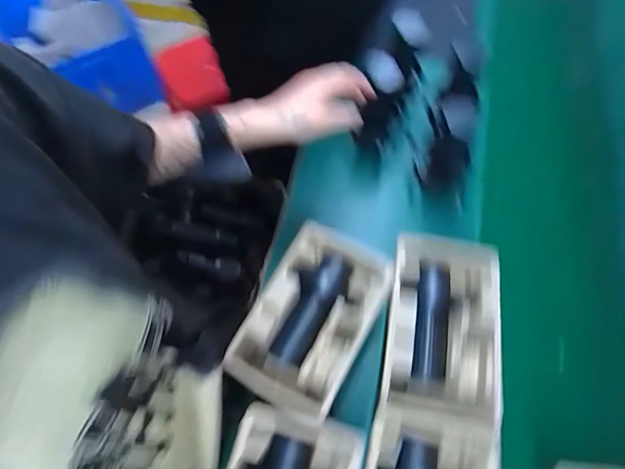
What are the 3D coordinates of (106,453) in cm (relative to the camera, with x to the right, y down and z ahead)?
(-11.4, 12.1, 22.1)

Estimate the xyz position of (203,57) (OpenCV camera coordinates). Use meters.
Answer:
(-0.546, -0.884, 1.988)

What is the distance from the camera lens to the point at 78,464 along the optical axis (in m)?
0.203

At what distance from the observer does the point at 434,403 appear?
0.482 meters

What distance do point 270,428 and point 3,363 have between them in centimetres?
35.8

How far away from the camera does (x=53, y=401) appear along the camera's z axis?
190 mm

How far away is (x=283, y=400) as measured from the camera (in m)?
0.479

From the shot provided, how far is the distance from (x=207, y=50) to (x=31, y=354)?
6.878 feet

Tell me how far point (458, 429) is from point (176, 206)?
80.3 cm

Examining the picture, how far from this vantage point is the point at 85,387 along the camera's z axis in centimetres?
20.5

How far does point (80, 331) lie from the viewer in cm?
20.1

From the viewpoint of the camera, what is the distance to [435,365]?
20.69 inches

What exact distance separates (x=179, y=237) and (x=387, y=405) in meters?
0.710

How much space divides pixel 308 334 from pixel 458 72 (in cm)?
45.6

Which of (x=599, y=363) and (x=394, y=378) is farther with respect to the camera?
(x=599, y=363)

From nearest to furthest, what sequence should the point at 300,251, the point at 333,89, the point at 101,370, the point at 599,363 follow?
the point at 101,370 < the point at 333,89 < the point at 300,251 < the point at 599,363

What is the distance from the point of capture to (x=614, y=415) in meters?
0.797

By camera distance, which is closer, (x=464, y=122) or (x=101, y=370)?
(x=101, y=370)

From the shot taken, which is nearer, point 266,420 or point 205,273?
point 266,420

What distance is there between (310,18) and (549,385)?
0.887 meters

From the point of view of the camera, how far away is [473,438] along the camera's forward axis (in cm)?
45.6

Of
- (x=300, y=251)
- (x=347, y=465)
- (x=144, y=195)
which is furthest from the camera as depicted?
(x=144, y=195)

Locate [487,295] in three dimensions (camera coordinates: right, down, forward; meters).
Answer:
(0.233, 0.081, 0.531)
